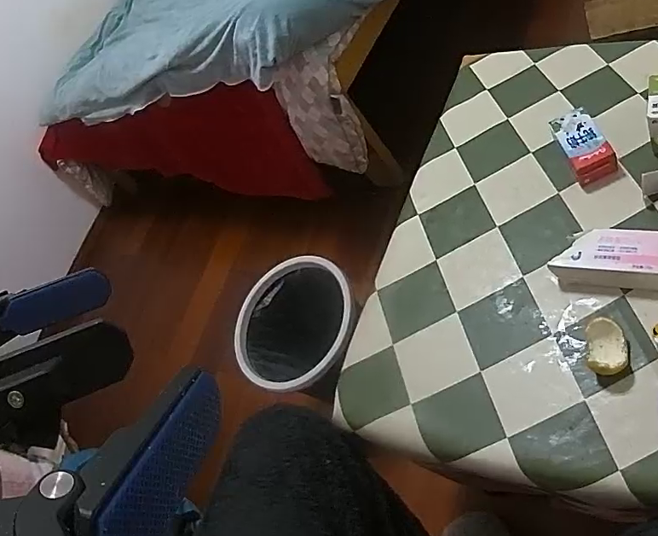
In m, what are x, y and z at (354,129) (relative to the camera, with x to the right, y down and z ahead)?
(0.049, -0.294, 1.103)

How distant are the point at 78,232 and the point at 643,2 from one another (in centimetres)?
222.9

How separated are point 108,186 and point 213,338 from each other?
1.11 metres

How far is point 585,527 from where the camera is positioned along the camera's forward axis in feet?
2.31

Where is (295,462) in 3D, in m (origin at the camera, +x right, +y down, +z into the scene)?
(-0.041, 0.200, 0.525)

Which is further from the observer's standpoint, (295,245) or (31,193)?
(31,193)

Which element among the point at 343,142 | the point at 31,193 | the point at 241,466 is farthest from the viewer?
the point at 31,193

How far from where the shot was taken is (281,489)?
19.55 inches

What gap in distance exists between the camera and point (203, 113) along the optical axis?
1.26 metres

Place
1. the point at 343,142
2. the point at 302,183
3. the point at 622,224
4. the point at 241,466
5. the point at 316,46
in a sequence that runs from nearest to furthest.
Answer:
the point at 622,224
the point at 241,466
the point at 316,46
the point at 343,142
the point at 302,183

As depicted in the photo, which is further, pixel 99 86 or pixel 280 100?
pixel 99 86

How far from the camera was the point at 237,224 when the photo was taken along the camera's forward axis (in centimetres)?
164.6

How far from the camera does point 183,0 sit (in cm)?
148.8

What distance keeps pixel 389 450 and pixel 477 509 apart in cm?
40.8

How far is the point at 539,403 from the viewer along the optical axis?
1.472 ft

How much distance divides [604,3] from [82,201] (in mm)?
2109

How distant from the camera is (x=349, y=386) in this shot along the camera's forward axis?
22.96 inches

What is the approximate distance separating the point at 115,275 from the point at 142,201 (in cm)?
35.0

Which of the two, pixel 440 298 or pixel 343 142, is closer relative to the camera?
pixel 440 298

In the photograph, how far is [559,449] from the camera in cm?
41.6

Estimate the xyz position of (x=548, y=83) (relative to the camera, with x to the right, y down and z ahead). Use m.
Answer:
(0.286, -0.246, 0.627)

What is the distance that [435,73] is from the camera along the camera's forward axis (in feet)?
4.82

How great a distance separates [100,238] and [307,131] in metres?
1.48
